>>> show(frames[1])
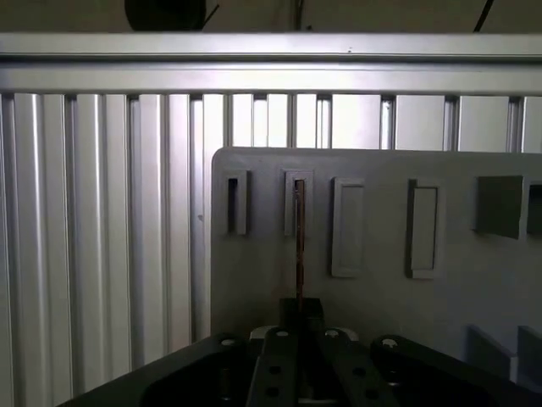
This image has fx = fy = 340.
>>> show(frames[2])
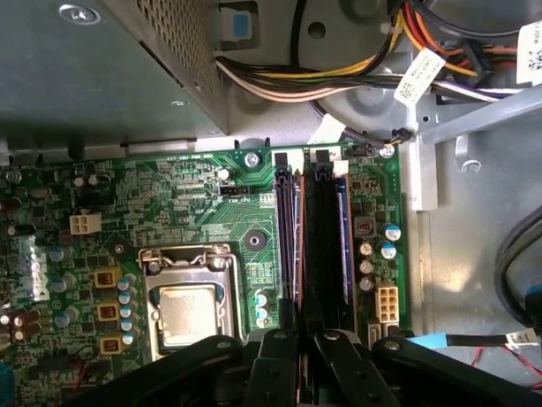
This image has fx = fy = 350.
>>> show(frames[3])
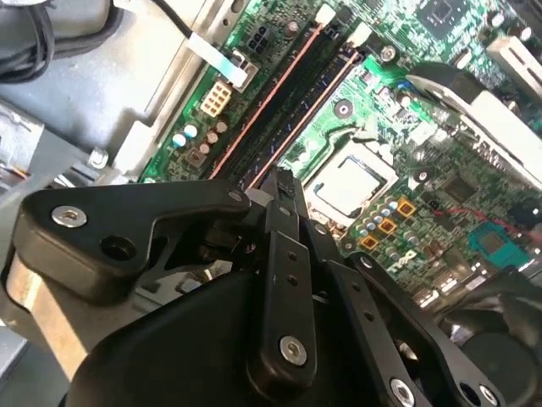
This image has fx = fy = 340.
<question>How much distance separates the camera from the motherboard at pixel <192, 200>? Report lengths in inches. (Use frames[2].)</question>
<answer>7.5</answer>
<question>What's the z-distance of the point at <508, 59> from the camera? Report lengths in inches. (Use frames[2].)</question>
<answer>7.2</answer>
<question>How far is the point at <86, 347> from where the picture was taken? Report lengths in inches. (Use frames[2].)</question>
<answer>7.7</answer>
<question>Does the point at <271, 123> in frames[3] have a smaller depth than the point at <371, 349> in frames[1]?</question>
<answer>no</answer>
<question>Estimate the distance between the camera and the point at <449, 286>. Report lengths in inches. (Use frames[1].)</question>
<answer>8.0</answer>
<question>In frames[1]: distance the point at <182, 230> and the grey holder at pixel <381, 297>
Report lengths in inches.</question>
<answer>5.1</answer>
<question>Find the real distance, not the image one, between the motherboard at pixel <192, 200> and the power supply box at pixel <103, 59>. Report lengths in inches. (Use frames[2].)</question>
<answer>4.5</answer>
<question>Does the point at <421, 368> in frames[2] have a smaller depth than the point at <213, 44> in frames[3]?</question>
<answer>yes</answer>
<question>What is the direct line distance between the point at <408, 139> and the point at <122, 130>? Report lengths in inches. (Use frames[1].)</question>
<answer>7.0</answer>
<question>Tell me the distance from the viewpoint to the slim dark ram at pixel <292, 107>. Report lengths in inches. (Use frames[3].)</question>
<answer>7.8</answer>
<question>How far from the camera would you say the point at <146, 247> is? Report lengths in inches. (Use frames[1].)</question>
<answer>8.4</answer>
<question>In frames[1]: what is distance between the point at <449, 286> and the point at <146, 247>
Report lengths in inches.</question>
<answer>7.5</answer>
